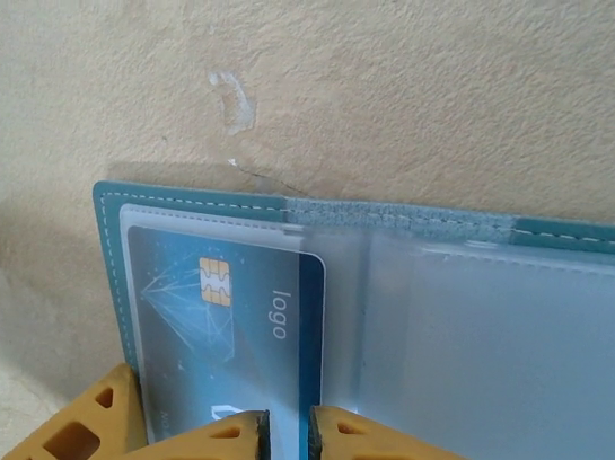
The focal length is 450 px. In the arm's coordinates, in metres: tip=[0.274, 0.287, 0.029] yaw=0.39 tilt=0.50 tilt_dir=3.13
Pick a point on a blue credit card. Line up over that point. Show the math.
Blue credit card: pixel (228, 312)
Where the gripper would land: (308, 406)
Gap right in the picture ≈ -0.020 m
Gap up in the picture ≈ 0.020 m
Picture right, in the arm's axes = (cos(yaw), sin(yaw)) = (cos(0.39), sin(0.39)) = (0.925, 0.380)
Picture up, in the arm's axes = (-sin(yaw), cos(yaw)) = (-0.380, 0.925)
Move = gap right × picture right + gap up × picture up = -0.020 × (0.925, 0.380) + 0.020 × (-0.380, 0.925) = (-0.026, 0.011) m
New position = tip + move = (0.274, 0.287) + (-0.026, 0.011) = (0.248, 0.298) m
Distance to move = √((-0.026)² + 0.011²) = 0.028 m
Already lined up (within 0.02 m)? 0.028 ≥ 0.02, so no
